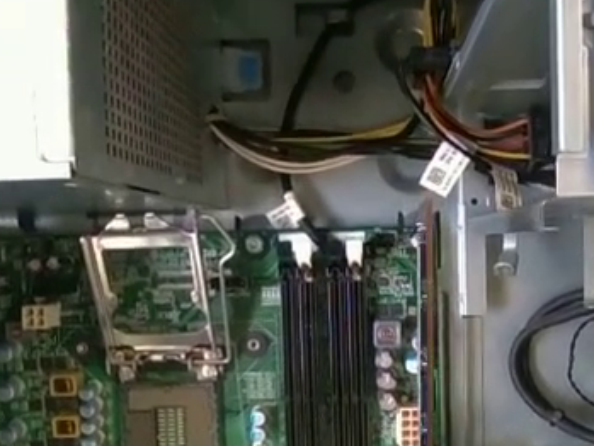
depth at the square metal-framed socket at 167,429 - 11.7 in.
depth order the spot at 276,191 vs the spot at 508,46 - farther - The spot at 276,191.
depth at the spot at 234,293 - 11.6 in.
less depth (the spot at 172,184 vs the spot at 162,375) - The spot at 172,184.
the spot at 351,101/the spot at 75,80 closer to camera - The spot at 75,80.
